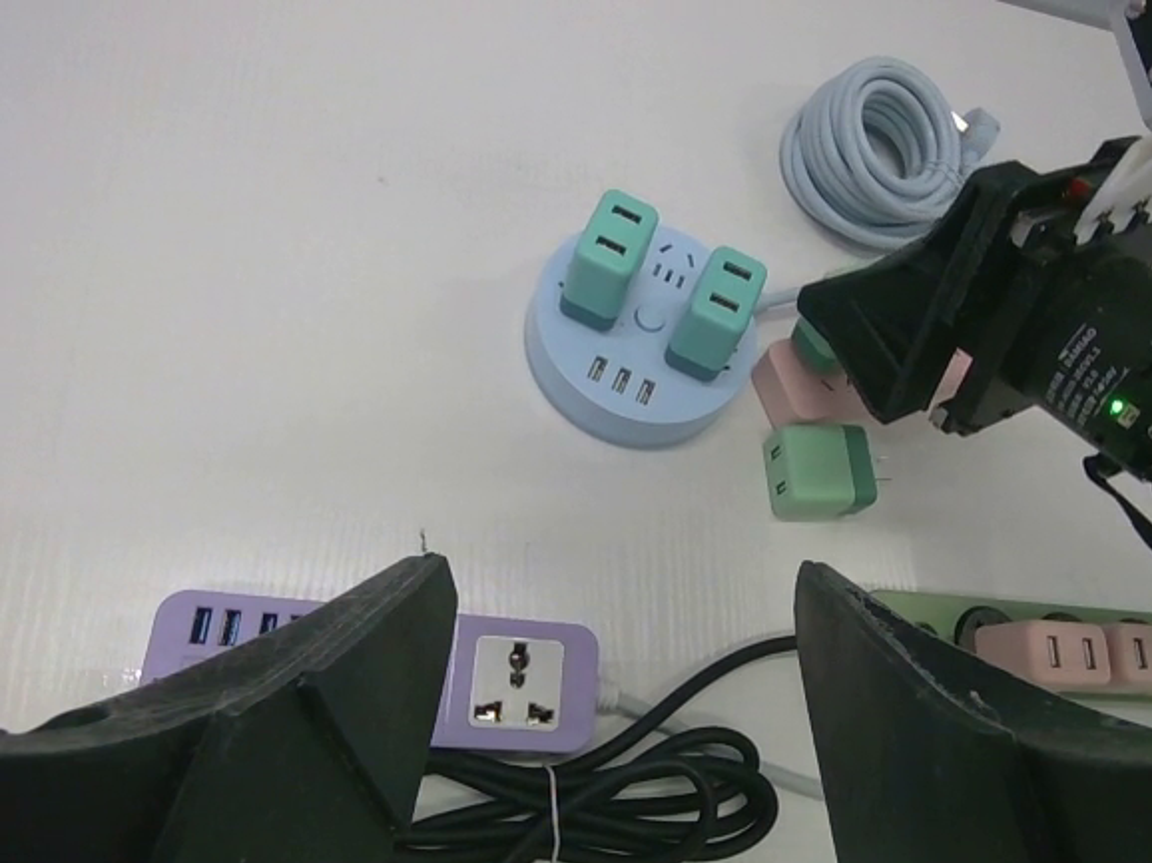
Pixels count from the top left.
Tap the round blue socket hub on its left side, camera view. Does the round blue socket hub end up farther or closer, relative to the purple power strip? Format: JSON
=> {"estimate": "farther"}
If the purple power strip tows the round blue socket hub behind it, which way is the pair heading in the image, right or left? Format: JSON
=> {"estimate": "left"}
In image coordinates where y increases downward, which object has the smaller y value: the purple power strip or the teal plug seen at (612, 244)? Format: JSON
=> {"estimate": "the teal plug"}
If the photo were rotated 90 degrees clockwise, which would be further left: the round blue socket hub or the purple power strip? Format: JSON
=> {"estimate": "the purple power strip"}
